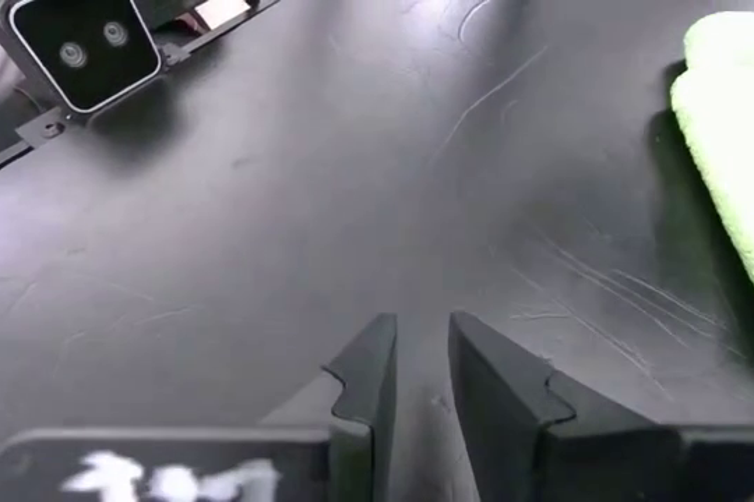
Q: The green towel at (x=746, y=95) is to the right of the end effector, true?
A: Yep
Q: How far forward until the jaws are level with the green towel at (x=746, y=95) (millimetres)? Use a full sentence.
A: Projected onto the approach axis, the distance from the fingertips to the green towel at (x=746, y=95) comes to 88 mm.
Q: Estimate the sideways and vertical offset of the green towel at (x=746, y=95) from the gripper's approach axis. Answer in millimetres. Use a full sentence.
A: The sideways and vertical offset from the gripper's axis to the green towel at (x=746, y=95) is 131 mm to the right and 52 mm up.
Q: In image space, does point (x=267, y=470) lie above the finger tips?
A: Nope.
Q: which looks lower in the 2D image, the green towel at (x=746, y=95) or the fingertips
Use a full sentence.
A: In the 2D image, the fingertips appear lower than the green towel at (x=746, y=95).
